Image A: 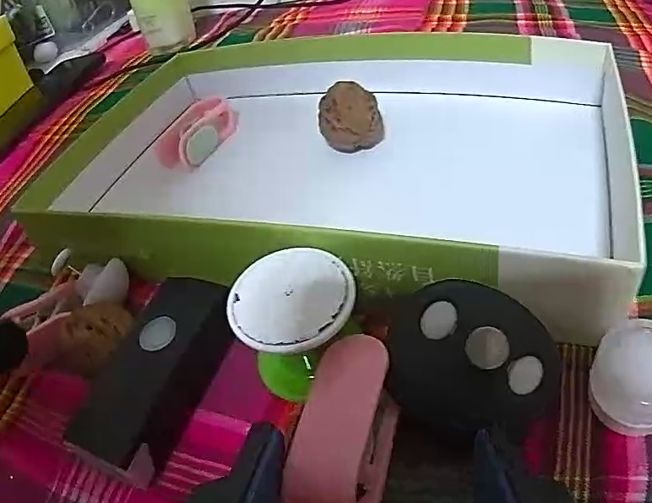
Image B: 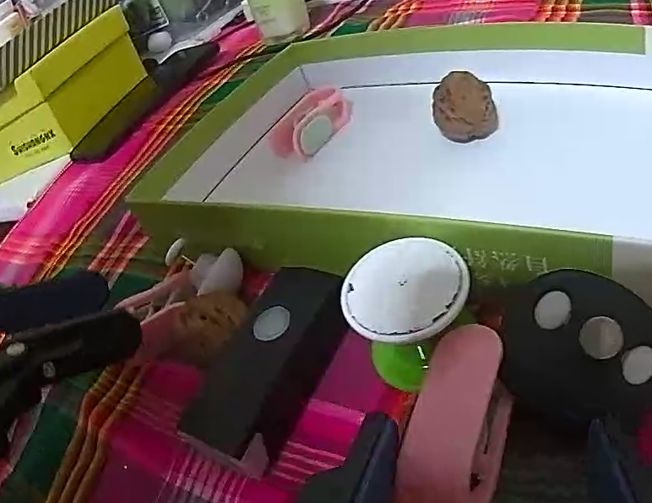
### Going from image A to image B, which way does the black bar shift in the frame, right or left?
right

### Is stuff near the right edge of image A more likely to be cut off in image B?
yes

